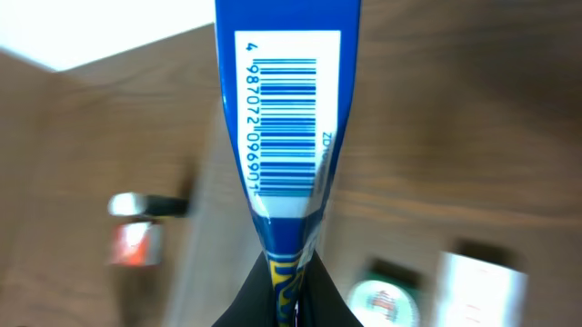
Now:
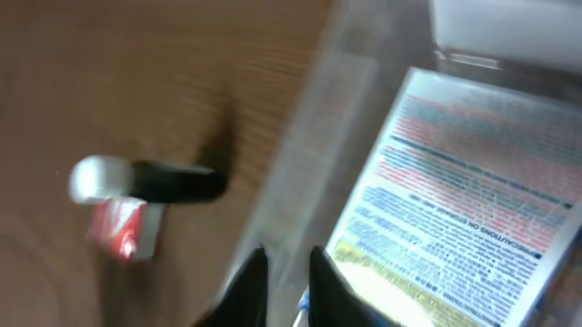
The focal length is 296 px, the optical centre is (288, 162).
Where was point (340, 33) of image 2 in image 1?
hidden
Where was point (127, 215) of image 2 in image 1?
[139, 237]
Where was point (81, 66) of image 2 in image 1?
[91, 160]
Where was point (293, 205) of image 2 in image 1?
[232, 204]
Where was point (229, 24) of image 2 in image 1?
[187, 119]
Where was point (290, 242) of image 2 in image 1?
[234, 224]
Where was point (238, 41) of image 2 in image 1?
[193, 127]
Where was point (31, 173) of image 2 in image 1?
[52, 245]
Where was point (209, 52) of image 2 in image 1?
[178, 136]
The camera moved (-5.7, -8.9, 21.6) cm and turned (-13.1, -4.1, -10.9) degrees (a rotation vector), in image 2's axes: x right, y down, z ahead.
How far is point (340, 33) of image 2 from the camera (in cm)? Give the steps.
Match in image 1: hidden, so can't triangulate
Estimated depth ≈ 23.3 cm
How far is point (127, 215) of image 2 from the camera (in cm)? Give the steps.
Match in image 1: (139, 237)
Lens distortion: small
Corrected for the turn = (139, 237) rotated by (13.1, 4.1, 10.9) degrees = (163, 141)
Shift in y = 141 - 215 = -74 px
Pixels from centre = 141 - 162 = -21 px
Depth = (focal length × move down - pixels from centre × move ahead) / shift = (296 × (-8.9) - (-21) × 21.6) / (-74) = (-2634.4 - (-453.6)) / (-74) = -2180.8 / (-74) = 29.5 cm
